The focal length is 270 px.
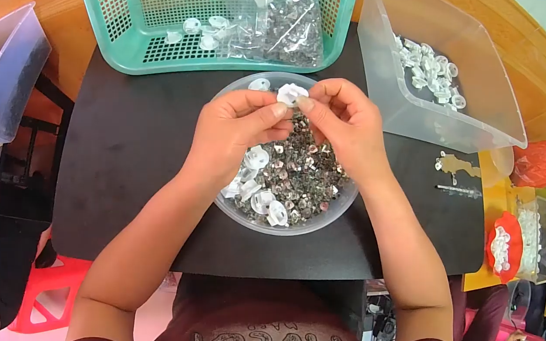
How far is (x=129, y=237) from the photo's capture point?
0.267 m

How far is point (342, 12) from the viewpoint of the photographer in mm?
338

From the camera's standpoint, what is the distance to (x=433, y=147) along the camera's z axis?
42.9cm

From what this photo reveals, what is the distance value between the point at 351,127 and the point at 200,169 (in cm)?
15.8

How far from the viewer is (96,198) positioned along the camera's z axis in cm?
35.1

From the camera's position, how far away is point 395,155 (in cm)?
41.4

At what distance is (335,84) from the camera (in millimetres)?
267

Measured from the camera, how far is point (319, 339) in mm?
255

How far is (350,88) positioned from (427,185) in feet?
0.864

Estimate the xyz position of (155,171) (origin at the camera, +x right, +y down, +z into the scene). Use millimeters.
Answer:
(-172, -3, 368)

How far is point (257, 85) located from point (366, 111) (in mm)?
175

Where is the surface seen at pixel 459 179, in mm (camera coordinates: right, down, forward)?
(360, 0, 423)

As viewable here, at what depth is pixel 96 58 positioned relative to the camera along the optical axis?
16.08 inches

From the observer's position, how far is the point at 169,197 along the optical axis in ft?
0.861

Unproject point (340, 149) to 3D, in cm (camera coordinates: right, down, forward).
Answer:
(6.8, -2.3, 26.8)
